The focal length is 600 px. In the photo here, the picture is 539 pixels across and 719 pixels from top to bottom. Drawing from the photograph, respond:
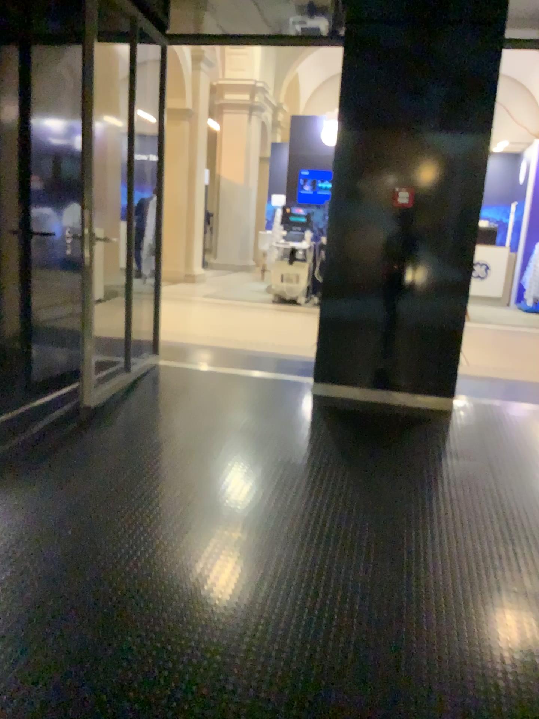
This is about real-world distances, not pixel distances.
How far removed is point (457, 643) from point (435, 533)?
2.29 ft

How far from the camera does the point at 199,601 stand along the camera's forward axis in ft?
7.17

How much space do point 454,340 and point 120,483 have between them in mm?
2557

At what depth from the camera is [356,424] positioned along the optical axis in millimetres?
3979

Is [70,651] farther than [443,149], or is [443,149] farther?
[443,149]

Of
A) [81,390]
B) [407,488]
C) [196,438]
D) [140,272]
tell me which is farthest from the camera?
[140,272]

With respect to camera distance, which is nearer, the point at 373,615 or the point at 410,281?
the point at 373,615

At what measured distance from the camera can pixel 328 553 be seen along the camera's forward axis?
2.52 metres

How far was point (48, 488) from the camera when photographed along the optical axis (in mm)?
2908

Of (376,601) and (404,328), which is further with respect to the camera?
(404,328)

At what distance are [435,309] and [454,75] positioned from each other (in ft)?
4.94

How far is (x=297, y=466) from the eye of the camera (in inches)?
129

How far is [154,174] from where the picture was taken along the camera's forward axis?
4.87 metres

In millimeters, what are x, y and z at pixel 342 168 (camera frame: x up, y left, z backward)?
(1282, -519, -4230)

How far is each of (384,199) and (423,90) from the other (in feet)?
2.40

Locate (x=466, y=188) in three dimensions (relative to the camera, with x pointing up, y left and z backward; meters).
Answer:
(1.10, -1.33, -4.06)

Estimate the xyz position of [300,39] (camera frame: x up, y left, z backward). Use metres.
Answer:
(2.28, -0.23, -4.41)

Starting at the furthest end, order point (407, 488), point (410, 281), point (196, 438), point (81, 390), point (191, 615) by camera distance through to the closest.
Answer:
point (410, 281), point (81, 390), point (196, 438), point (407, 488), point (191, 615)

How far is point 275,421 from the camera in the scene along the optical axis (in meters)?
3.90

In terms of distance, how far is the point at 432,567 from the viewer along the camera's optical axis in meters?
2.46

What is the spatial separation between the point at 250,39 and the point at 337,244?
170 centimetres

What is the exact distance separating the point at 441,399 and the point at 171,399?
1.93 meters

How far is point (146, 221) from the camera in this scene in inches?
189
